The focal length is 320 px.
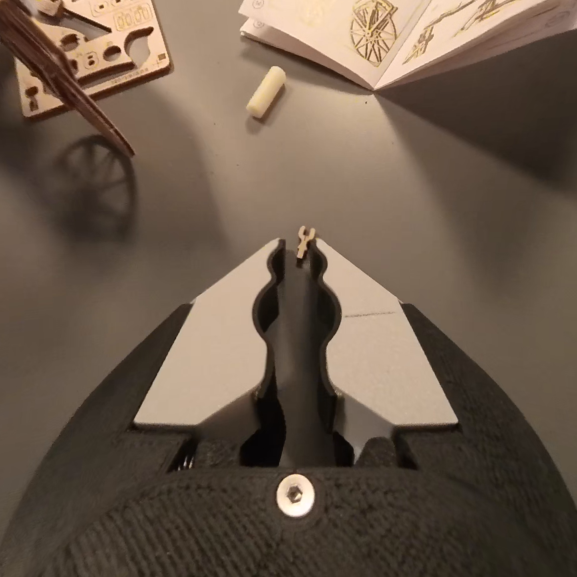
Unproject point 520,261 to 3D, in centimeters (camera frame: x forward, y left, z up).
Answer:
(14.2, -10.5, 1.2)

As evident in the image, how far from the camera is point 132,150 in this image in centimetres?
17.2

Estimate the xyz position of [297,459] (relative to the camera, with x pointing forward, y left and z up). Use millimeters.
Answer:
(138, -4, -71)

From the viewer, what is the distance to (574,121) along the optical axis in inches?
5.91

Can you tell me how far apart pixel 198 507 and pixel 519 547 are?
0.05 meters

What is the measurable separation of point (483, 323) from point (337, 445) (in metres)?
0.08

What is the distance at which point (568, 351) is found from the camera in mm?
133

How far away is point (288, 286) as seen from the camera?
0.500 ft

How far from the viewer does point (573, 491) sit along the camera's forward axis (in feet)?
0.41

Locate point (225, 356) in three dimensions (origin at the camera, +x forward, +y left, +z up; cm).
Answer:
(8.0, 1.5, -1.7)

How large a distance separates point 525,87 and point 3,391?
0.30 metres

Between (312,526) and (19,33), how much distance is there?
0.535ft

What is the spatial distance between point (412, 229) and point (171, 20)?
0.635ft

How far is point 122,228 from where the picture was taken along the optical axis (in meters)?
0.17

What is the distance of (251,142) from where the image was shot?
0.557 feet

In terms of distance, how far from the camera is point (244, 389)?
0.237 ft

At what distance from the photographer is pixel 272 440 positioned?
0.14 metres

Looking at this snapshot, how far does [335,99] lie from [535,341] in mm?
152
